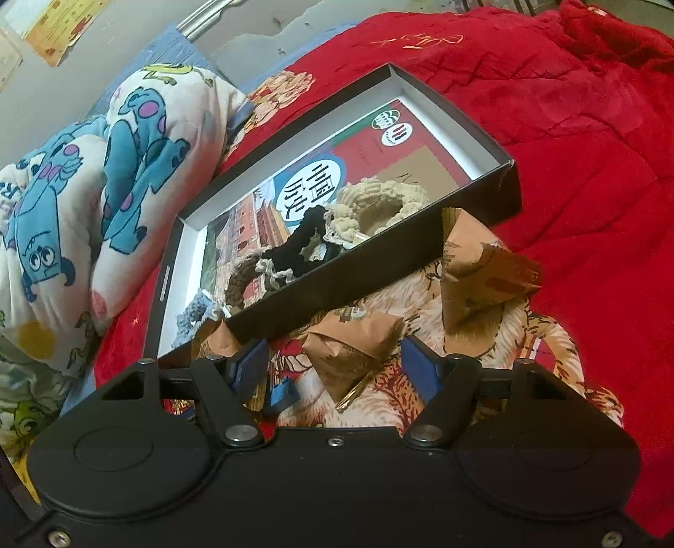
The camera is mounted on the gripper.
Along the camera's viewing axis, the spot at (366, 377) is 0.160 meters out.
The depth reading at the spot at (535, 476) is 0.037 meters.
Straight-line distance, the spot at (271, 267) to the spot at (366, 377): 0.084 meters.
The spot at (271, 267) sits 0.185 meters from the camera.
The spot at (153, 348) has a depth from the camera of 0.255 meters.
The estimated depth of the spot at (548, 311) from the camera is 0.123 meters.
